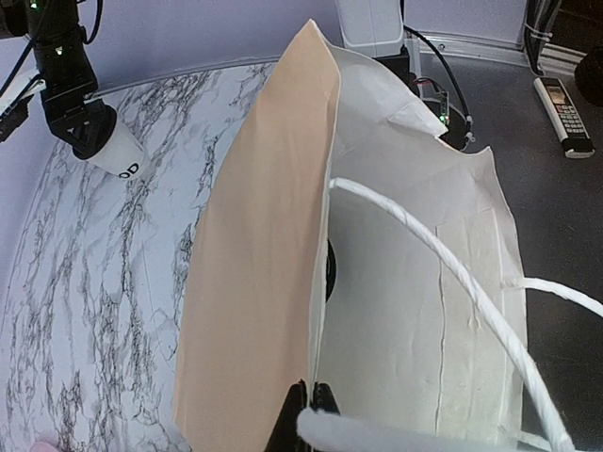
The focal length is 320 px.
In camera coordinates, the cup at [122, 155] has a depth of 0.411 m.
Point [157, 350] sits 0.366 m from the camera.
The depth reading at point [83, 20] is 0.454 m.
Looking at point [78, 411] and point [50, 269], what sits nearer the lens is point [78, 411].
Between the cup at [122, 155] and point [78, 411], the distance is 0.411 m.
